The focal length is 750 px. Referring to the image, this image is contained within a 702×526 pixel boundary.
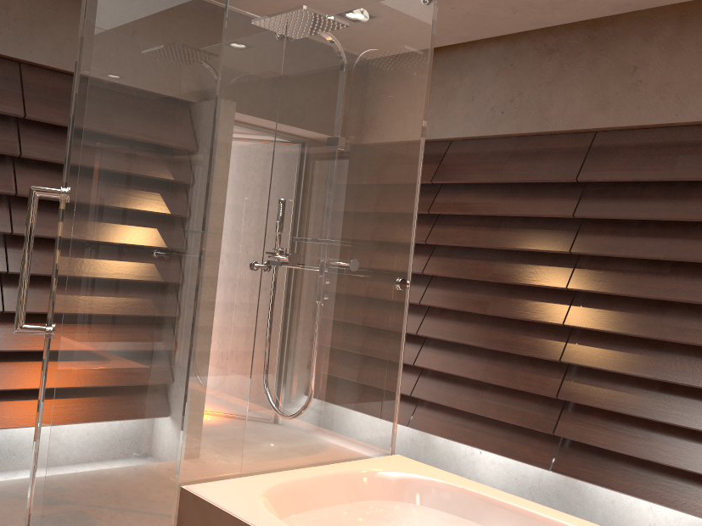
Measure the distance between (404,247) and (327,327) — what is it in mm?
445

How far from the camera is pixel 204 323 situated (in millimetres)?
2137

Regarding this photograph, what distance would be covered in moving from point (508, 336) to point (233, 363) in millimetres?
2377

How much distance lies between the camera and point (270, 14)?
2.22 m

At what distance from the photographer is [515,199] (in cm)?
428

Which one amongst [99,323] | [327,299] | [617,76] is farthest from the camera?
[617,76]

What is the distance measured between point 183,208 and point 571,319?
6.89 ft

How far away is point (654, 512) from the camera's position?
148 inches

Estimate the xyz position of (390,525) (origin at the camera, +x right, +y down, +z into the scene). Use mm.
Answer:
(113, 764, 2225)

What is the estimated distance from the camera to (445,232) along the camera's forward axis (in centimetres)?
462

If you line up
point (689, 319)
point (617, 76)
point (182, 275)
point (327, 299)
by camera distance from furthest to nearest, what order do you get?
point (617, 76) > point (689, 319) > point (182, 275) > point (327, 299)

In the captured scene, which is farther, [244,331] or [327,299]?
[327,299]

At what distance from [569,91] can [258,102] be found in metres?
2.45

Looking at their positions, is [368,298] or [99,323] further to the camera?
[99,323]

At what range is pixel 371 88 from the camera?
2.53 meters

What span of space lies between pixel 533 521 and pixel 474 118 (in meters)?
2.86

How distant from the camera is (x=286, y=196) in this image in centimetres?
231

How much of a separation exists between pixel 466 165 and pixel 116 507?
2752mm

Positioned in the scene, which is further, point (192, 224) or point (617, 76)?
point (617, 76)

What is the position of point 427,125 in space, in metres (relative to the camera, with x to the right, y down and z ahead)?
(0.49, -0.88, 4.83)

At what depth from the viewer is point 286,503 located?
2.22 m

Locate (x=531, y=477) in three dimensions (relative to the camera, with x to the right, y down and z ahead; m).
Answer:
(1.00, 1.18, 4.25)

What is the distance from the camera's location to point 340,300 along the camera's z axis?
8.20 ft
